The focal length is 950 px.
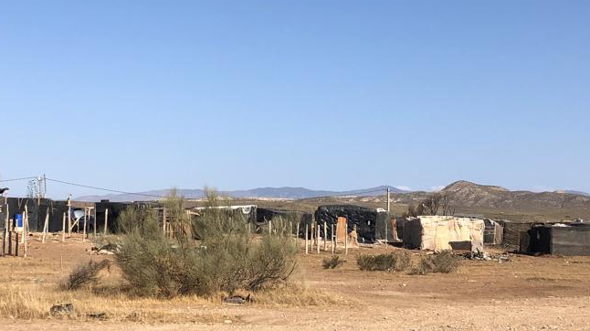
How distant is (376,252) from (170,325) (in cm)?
3351

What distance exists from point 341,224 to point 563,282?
97.2 ft

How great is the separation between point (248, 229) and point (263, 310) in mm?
3657

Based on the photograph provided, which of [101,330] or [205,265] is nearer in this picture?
[101,330]

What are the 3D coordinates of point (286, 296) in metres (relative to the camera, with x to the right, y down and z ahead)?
(-0.20, 2.91, 21.31)

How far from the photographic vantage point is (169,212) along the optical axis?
25.2 m

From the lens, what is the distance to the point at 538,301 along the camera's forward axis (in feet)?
77.1

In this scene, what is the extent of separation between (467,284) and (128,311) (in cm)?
1428

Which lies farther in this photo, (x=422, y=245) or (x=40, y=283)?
(x=422, y=245)

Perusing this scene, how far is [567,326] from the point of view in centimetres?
1714

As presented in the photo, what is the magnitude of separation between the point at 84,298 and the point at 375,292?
27.7 ft

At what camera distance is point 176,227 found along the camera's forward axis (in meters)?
23.1

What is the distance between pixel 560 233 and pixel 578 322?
3440cm

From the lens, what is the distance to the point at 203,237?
2232cm

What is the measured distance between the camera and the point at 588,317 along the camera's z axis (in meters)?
19.1

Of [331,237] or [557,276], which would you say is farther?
[331,237]

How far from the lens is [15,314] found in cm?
1736

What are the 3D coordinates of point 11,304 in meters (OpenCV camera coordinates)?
(-5.36, 2.63, 17.85)

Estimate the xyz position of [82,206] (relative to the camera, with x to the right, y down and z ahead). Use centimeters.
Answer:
(-1556, 299, 6919)

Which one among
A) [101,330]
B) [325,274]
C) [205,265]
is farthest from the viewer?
[325,274]

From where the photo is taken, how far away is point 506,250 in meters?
56.2

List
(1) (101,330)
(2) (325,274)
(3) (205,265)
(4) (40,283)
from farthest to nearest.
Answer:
(2) (325,274) > (4) (40,283) > (3) (205,265) > (1) (101,330)

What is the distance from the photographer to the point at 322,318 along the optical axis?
59.0ft
